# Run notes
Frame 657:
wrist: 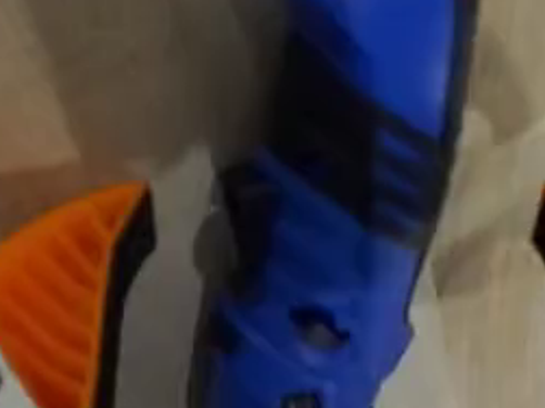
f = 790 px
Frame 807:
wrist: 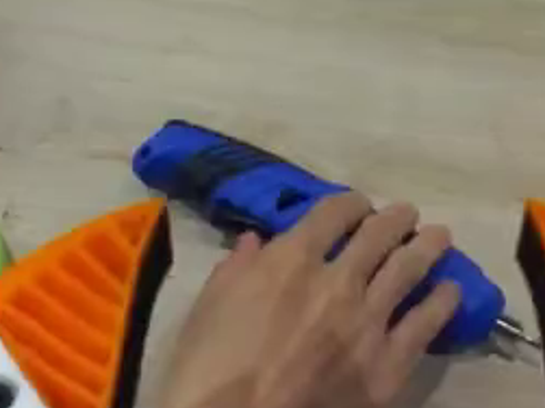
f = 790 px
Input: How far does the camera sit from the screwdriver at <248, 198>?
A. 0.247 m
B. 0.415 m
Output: B
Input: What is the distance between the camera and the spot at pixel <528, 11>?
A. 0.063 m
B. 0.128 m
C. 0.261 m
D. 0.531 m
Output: D
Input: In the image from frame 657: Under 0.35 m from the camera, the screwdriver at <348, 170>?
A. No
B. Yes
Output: B
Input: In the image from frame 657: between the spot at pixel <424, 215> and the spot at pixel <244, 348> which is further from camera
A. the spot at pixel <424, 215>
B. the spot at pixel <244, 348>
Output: B
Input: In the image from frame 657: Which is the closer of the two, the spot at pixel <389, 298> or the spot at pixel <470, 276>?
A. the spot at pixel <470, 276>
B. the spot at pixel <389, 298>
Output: B
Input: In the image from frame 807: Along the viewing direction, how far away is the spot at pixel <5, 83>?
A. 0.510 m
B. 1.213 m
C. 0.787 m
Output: A
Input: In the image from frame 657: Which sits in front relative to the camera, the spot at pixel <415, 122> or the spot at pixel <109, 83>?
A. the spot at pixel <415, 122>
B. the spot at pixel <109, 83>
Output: A
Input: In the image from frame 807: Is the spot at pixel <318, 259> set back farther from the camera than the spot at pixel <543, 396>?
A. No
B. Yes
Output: A
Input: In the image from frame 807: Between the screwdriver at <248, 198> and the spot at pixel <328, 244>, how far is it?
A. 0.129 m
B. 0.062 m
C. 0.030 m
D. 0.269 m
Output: B
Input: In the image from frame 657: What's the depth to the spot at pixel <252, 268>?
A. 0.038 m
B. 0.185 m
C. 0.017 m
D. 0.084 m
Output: B
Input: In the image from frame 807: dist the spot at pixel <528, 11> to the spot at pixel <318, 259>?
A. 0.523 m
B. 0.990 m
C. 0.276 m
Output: C
